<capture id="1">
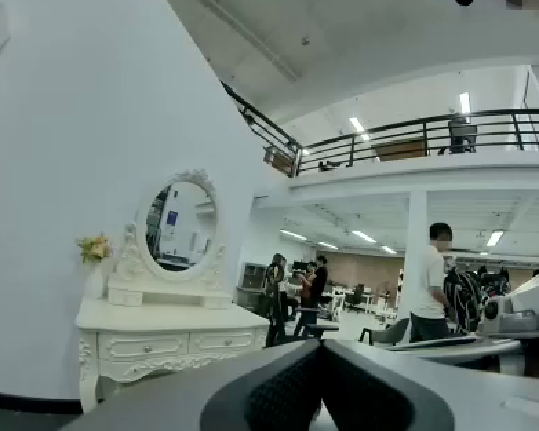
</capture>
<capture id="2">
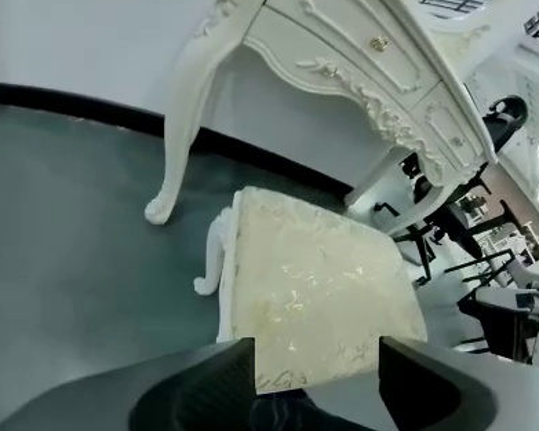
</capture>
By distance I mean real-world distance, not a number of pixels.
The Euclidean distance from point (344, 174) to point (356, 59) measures 2.8 ft.
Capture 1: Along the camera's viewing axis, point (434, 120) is 8.5 ft out.
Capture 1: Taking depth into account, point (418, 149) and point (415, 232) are 4.5 ft apart.
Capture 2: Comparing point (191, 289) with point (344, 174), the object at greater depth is point (344, 174).
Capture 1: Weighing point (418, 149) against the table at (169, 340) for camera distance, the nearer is the table at (169, 340).
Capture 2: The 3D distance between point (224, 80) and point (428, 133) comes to 2.4 ft.
